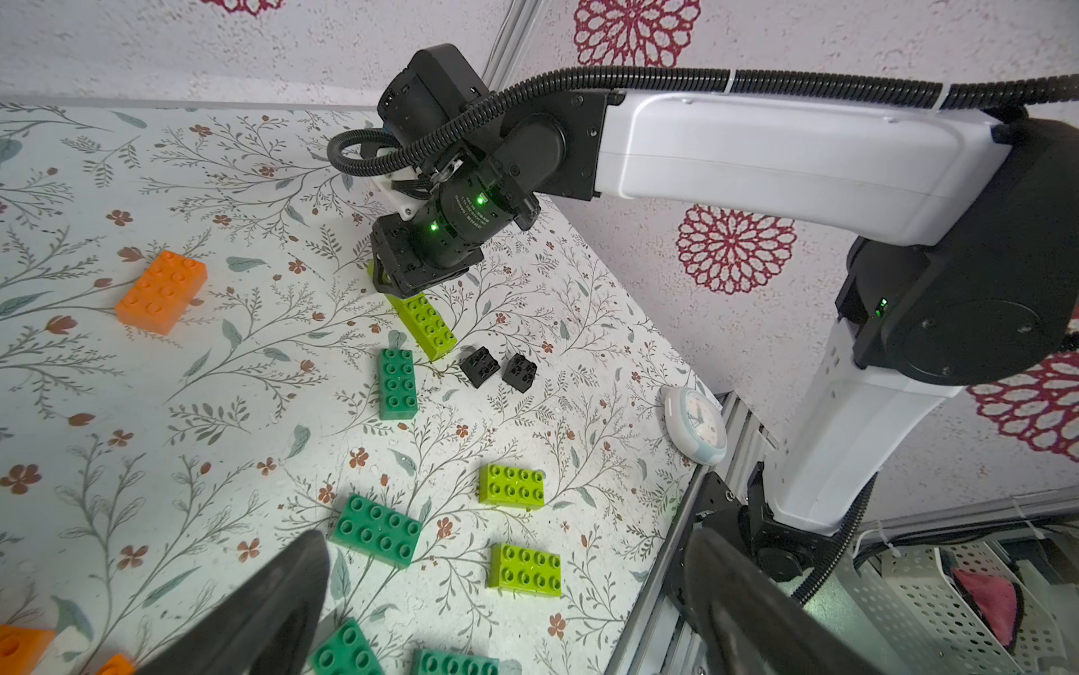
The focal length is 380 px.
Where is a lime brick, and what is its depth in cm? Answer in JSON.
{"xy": [511, 486], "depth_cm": 36.5}
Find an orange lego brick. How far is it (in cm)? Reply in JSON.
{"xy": [152, 307], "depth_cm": 29.7}
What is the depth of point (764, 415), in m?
0.684
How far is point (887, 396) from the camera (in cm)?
26.1
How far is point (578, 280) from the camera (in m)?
0.639
